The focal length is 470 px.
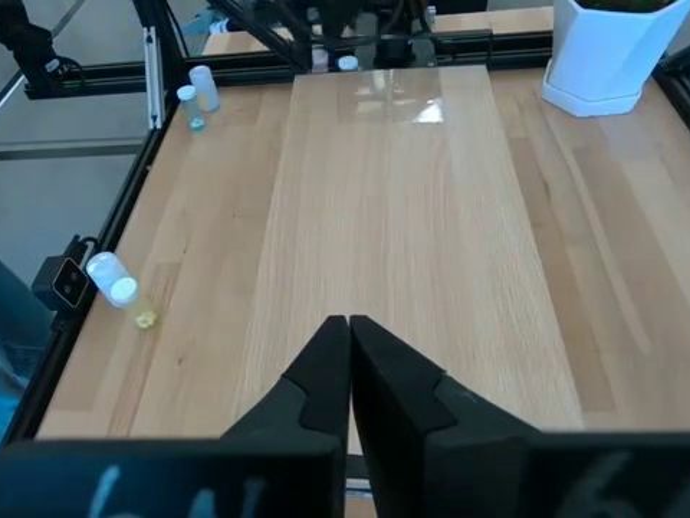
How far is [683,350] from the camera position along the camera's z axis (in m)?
0.43

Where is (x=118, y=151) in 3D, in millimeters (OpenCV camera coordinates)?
(-1082, -512, 2149)

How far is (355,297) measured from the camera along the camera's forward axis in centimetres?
31.8

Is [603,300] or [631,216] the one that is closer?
[603,300]

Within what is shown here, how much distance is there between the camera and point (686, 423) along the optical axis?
39.5cm

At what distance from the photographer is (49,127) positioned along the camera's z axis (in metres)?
2.33

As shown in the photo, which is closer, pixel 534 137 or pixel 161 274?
pixel 161 274

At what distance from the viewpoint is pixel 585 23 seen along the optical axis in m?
0.56

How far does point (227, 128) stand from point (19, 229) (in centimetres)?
167.1

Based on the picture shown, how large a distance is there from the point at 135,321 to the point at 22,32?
57.2 cm

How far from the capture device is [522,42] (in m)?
0.76

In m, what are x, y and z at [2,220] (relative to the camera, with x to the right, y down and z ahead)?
(-1.487, -0.165, 1.907)

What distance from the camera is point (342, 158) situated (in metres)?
0.41

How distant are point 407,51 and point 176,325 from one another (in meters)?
0.53

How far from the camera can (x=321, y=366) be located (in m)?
0.08

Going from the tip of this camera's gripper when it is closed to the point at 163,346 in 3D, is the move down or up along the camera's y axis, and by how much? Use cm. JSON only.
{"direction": "down", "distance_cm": 7.1}

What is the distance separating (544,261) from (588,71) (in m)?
0.27

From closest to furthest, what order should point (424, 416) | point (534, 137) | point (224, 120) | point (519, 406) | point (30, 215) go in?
1. point (424, 416)
2. point (519, 406)
3. point (534, 137)
4. point (224, 120)
5. point (30, 215)

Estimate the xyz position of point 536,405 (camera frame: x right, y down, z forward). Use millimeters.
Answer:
(106, 81, 266)

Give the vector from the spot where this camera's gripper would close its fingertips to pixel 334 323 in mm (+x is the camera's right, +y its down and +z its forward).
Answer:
(-5, -5, -11)

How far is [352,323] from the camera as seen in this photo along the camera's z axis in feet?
0.33

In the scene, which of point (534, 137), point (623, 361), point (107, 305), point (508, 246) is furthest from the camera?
point (534, 137)

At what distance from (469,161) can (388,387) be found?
34.3 cm

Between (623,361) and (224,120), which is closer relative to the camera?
(623,361)

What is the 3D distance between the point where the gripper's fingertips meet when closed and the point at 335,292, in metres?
0.21

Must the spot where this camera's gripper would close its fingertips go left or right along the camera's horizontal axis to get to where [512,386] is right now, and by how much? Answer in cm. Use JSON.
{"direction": "right", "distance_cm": 9.3}

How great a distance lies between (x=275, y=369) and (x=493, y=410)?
237 millimetres
